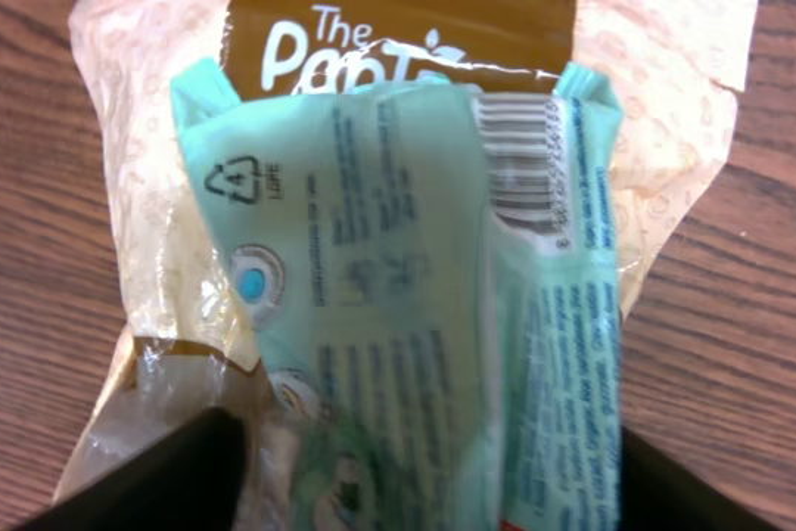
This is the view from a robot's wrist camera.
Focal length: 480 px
If a lamp at the camera lit two equally pale objects, which would get more light, the pale green pouch at column 407, row 236 or the brown snack pack at column 669, row 52?
=> the pale green pouch
Which way, right or left in the camera view, would the brown snack pack at column 669, row 52 need to slide to close the horizontal gap with the pale green pouch at column 407, row 236?
=> left
If you nudge a selection box from the pale green pouch at column 407, row 236 to the brown snack pack at column 669, row 52 on this image using arrow keys, do you press left or right?
=> right
If you pan a magnifier downward starting at the photo's top edge, which of the brown snack pack at column 669, row 52 or the pale green pouch at column 407, row 236 does it pass over first?
=> the brown snack pack
